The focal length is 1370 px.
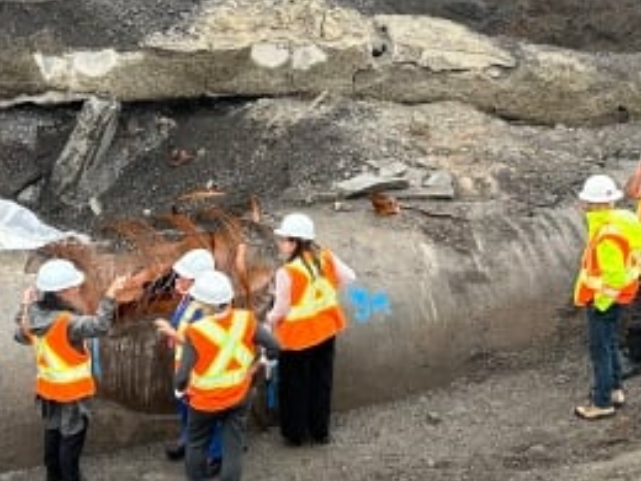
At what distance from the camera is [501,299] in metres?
9.03

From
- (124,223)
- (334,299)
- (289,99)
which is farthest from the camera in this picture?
(289,99)

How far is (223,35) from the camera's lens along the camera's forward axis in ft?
35.8

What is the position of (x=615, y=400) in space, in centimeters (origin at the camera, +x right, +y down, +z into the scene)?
(183, 99, 845)

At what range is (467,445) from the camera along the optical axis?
8.31 meters

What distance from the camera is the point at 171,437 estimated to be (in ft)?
27.7

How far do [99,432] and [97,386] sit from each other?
31 cm

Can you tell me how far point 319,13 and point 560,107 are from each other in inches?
85.2

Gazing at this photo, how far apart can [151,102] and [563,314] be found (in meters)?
3.86

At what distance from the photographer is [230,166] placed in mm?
10627

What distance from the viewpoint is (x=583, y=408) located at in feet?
27.7

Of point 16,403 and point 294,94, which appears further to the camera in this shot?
point 294,94

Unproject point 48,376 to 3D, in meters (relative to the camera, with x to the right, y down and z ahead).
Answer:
(-1.44, 0.72, 7.33)

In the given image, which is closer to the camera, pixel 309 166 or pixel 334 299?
pixel 334 299

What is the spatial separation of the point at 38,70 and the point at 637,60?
16.9 ft

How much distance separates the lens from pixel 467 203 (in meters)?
9.55

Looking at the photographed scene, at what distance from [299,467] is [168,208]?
2961 millimetres

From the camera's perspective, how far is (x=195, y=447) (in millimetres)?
7637

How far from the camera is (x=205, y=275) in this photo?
23.9 ft

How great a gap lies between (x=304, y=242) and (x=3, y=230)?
2783 mm

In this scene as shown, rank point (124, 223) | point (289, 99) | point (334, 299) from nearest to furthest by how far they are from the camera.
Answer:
point (334, 299), point (124, 223), point (289, 99)

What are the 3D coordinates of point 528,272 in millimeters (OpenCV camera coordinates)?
(1401, 214, 9156)

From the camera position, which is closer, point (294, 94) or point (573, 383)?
point (573, 383)
